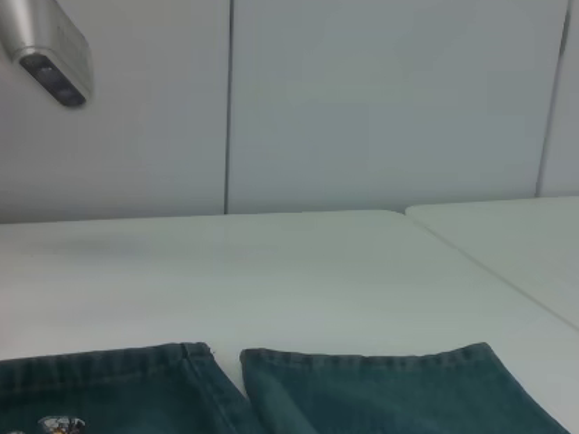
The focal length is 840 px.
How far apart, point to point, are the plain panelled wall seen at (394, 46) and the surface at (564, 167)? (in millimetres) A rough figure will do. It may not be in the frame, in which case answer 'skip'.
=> 275 millimetres.
